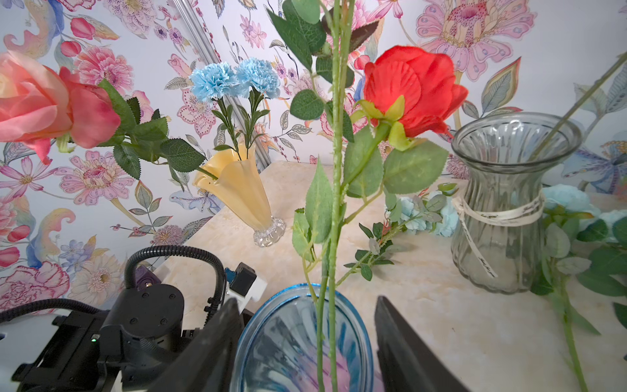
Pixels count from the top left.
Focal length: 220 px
**Question:** Q: how far are the fingertips from the blue-purple vase at column 281, row 339 (inches)?
**Answer:** 4.4

